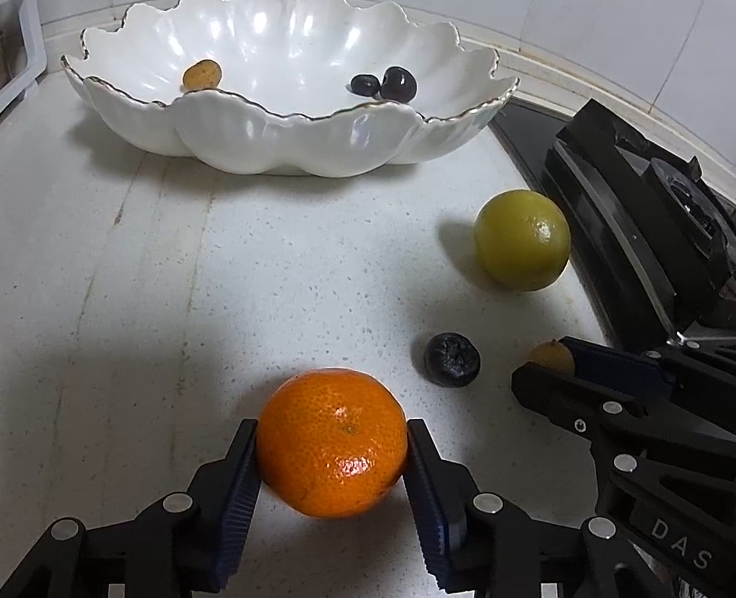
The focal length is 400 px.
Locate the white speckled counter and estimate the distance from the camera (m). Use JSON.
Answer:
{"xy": [48, 310], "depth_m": 0.130}

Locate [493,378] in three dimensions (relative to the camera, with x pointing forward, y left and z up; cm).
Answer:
(15.8, -5.3, -3.2)

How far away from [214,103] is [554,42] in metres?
0.44

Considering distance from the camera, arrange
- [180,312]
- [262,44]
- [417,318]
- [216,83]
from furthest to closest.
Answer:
[262,44], [216,83], [417,318], [180,312]

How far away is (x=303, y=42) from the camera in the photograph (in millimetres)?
296

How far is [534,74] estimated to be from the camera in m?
0.38

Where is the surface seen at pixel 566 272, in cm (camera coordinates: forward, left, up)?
(21.2, -11.8, 1.7)

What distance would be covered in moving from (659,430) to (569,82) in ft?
1.51

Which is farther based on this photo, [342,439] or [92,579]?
[342,439]

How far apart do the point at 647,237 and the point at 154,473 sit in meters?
0.29

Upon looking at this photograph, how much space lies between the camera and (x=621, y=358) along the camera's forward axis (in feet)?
0.44

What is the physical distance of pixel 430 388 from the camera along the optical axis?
5.87 inches

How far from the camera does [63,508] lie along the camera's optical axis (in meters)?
0.09

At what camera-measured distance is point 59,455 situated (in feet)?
0.33

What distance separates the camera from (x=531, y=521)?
67 mm

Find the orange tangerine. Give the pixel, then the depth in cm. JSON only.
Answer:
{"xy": [333, 441], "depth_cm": 9.3}

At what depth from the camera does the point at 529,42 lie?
362 millimetres

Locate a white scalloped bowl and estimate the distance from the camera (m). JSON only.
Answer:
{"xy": [311, 140], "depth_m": 0.147}

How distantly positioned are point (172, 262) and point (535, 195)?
6.53 inches

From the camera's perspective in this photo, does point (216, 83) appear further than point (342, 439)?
Yes
